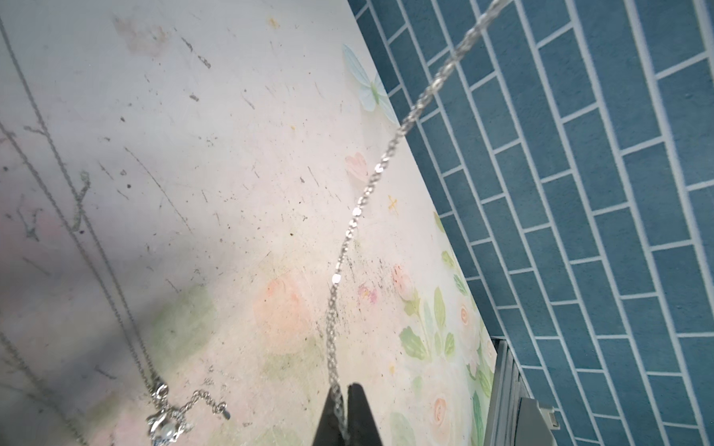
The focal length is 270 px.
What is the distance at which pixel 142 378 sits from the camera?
4.56 inches

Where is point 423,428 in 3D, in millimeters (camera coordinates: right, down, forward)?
(65, 190, 259)

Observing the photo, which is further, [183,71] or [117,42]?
[183,71]

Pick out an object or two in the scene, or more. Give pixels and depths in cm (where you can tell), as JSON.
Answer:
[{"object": "small silver pendant", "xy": [165, 429], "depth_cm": 11.7}, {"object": "necklace", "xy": [371, 178]}]

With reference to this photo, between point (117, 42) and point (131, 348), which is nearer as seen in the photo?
point (131, 348)

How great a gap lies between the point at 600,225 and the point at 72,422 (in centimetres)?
52.9

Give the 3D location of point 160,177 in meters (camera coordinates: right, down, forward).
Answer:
(-0.109, -0.023, 0.145)

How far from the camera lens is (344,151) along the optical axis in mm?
280

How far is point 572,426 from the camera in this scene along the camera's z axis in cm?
50.5

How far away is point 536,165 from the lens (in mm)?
390

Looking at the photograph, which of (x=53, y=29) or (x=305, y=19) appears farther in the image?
(x=305, y=19)

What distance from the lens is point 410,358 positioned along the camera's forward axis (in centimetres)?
27.4

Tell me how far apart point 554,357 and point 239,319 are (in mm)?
551

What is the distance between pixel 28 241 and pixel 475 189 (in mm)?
472

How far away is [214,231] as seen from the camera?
158 mm

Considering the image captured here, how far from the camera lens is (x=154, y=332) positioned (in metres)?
0.124

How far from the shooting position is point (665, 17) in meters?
0.296

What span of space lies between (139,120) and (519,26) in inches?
16.41
